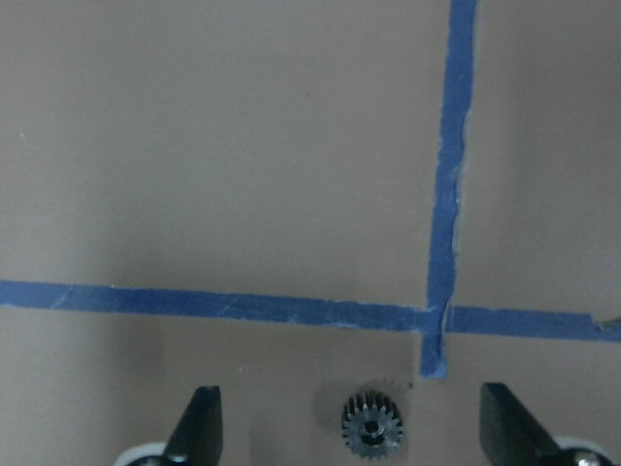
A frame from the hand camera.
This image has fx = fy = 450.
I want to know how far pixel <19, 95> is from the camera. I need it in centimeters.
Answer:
around 16.3cm
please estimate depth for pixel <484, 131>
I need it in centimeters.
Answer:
around 15.7cm
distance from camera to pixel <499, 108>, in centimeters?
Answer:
around 15.6cm
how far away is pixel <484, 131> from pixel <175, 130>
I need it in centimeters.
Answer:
around 10.9cm
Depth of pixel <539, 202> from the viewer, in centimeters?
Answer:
around 15.9cm
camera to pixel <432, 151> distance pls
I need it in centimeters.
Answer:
around 15.8cm
